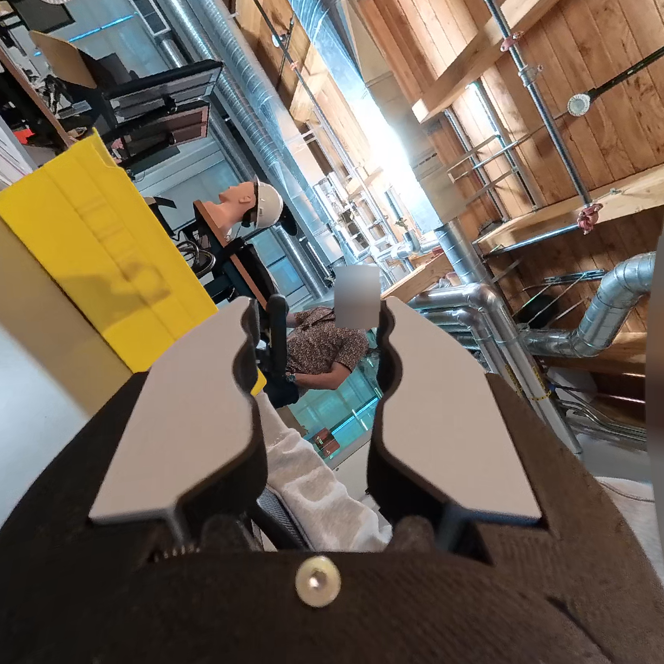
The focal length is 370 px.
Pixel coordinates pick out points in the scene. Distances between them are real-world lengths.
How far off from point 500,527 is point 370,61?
3.243 meters

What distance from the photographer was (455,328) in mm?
3621

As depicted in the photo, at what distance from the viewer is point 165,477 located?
67 mm

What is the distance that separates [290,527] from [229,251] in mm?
1532

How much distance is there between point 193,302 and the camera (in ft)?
1.219

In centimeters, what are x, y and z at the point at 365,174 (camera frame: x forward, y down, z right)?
(439.2, -185.6, 38.3)

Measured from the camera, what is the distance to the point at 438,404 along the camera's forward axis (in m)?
0.084

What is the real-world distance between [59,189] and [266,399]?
33.3 cm

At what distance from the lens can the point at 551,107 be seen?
256.2cm

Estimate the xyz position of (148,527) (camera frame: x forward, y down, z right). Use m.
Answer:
(0.060, 0.032, -0.030)

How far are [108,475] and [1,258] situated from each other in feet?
0.912

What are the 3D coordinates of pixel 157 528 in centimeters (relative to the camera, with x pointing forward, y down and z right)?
(6.0, 3.2, -2.8)

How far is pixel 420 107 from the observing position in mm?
2976

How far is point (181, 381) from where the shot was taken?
89 mm

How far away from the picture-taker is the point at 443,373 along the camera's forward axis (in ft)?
0.304

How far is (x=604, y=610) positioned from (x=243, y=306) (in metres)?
0.103

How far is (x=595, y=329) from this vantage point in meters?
2.374

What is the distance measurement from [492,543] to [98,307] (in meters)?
0.378
